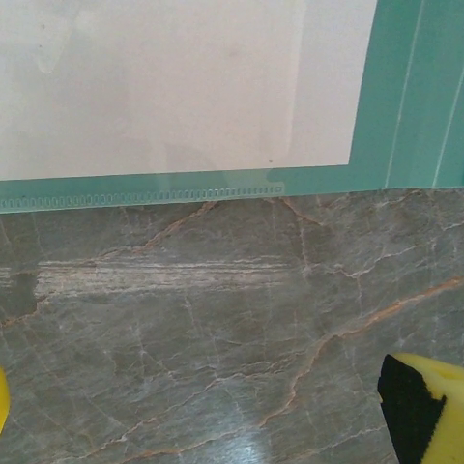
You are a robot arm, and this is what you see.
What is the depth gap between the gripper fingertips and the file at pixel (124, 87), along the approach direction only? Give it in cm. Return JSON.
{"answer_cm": 4.5}
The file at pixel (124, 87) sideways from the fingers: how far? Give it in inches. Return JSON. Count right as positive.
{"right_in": -0.8}
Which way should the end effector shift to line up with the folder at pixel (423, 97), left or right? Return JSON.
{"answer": "right"}
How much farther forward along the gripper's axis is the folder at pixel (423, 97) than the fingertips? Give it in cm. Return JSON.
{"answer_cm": 7.3}
